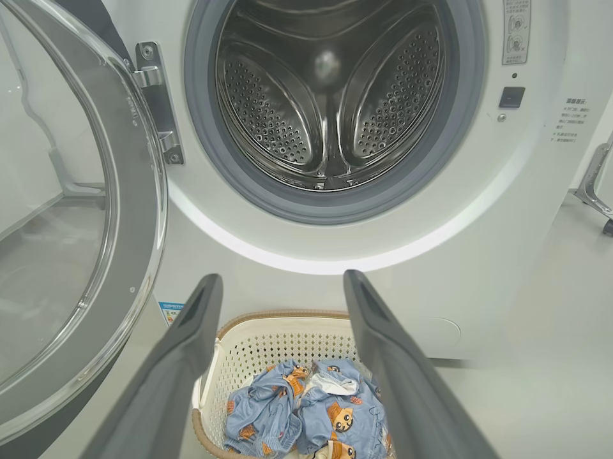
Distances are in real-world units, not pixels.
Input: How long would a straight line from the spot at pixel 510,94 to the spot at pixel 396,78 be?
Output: 307 millimeters
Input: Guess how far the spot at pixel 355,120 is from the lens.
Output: 673 millimeters
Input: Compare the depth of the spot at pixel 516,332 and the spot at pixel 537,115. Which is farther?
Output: The spot at pixel 516,332
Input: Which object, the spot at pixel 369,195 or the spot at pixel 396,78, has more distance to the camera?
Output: The spot at pixel 396,78
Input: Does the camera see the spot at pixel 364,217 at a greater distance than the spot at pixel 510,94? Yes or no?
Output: Yes
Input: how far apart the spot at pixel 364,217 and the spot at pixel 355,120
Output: 307 millimeters
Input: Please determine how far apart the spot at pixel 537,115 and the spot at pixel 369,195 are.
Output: 200 millimeters
